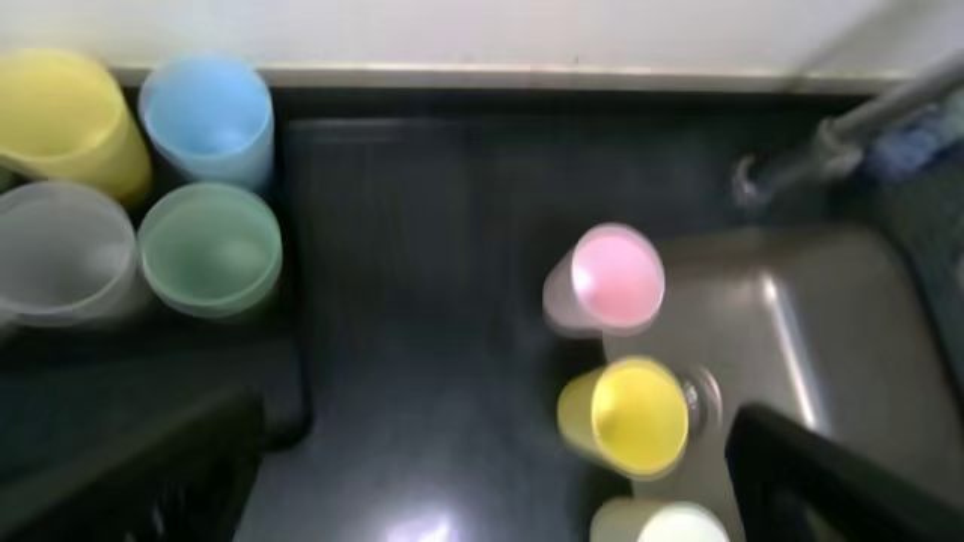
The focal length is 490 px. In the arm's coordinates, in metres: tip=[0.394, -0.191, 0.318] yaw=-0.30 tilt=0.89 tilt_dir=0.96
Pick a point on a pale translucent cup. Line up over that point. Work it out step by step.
Pale translucent cup: at (62, 271)
Going straight down, the gripper lands at: (354, 451)
Error right in the image ≈ -0.184 m
Error up in the image ≈ 0.092 m
Image right, in the arm's axes = (cos(yaw), sin(yaw)) = (cos(-0.30), sin(-0.30)) = (0.955, -0.296)
Image up, in the arm's axes = (-sin(yaw), cos(yaw)) = (0.296, 0.955)
Move = error right × image right + error up × image up = -0.184 × (0.955, -0.296) + 0.092 × (0.296, 0.955) = (-0.148, 0.142) m
New position = tip + move = (0.394, -0.191) + (-0.148, 0.142) = (0.246, -0.049) m
Length of the move = √((-0.148)² + 0.142²) = 0.205 m
Already lined up (within 0.02 m)? 0.205 ≥ 0.02, so no
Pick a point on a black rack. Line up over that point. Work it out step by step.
Black rack: at (151, 354)
Going straight down, the gripper lands at: (354, 451)
Error right in the image ≈ -0.145 m
Error up in the image ≈ 0.057 m
Image right, in the arm's axes = (cos(yaw), sin(yaw)) = (cos(-0.30), sin(-0.30)) = (0.955, -0.296)
Image up, in the arm's axes = (-sin(yaw), cos(yaw)) = (0.296, 0.955)
Move = error right × image right + error up × image up = -0.145 × (0.955, -0.296) + 0.057 × (0.296, 0.955) = (-0.122, 0.097) m
New position = tip + move = (0.394, -0.191) + (-0.122, 0.097) = (0.272, -0.094) m
Length of the move = √((-0.122)² + 0.097²) = 0.156 m
Already lined up (within 0.02 m)? 0.156 ≥ 0.02, so no
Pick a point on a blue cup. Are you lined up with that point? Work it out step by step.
Blue cup: at (210, 116)
Going straight down, the gripper lands at: (354, 451)
Error right in the image ≈ -0.126 m
Error up in the image ≈ 0.206 m
Image right, in the arm's axes = (cos(yaw), sin(yaw)) = (cos(-0.30), sin(-0.30)) = (0.955, -0.296)
Image up, in the arm's axes = (-sin(yaw), cos(yaw)) = (0.296, 0.955)
Move = error right × image right + error up × image up = -0.126 × (0.955, -0.296) + 0.206 × (0.296, 0.955) = (-0.059, 0.234) m
New position = tip + move = (0.394, -0.191) + (-0.059, 0.234) = (0.335, 0.043) m
Length of the move = √((-0.059)² + 0.234²) = 0.241 m
Lined up (within 0.02 m)? 0.241 ≥ 0.02, so no
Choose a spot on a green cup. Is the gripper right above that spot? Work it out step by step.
Green cup: at (211, 247)
Going straight down, the gripper lands at: (354, 451)
Error right in the image ≈ -0.112 m
Error up in the image ≈ 0.123 m
Image right, in the arm's axes = (cos(yaw), sin(yaw)) = (cos(-0.30), sin(-0.30)) = (0.955, -0.296)
Image up, in the arm's axes = (-sin(yaw), cos(yaw)) = (0.296, 0.955)
Move = error right × image right + error up × image up = -0.112 × (0.955, -0.296) + 0.123 × (0.296, 0.955) = (-0.071, 0.151) m
New position = tip + move = (0.394, -0.191) + (-0.071, 0.151) = (0.323, -0.040) m
Length of the move = √((-0.071)² + 0.151²) = 0.167 m
Lined up (within 0.02 m)? 0.167 ≥ 0.02, so no
